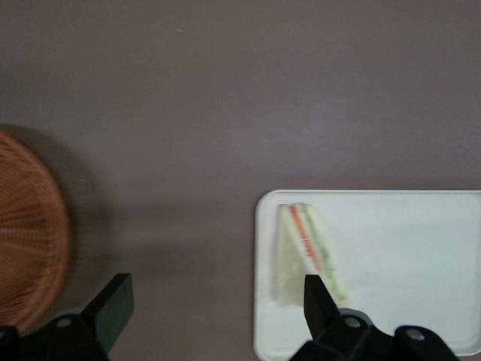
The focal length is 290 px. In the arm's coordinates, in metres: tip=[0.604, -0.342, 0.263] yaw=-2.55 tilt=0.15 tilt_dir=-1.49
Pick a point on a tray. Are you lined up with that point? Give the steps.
Tray: at (406, 256)
Where the gripper would land: (220, 214)
Error right in the picture ≈ 0.287 m
Error up in the picture ≈ -0.072 m
Picture right, in the arm's axes = (cos(yaw), sin(yaw)) = (cos(-2.55), sin(-2.55)) = (-0.830, -0.558)
Picture up, in the arm's axes = (-sin(yaw), cos(yaw)) = (0.558, -0.830)
Move = error right × picture right + error up × picture up = 0.287 × (-0.830, -0.558) + (-0.072) × (0.558, -0.830) = (-0.278, -0.100) m
New position = tip + move = (0.604, -0.342) + (-0.278, -0.100) = (0.326, -0.442) m
Length of the move = √((-0.278)² + (-0.100)²) = 0.295 m
Lined up (within 0.02 m)? 0.295 ≥ 0.02, so no
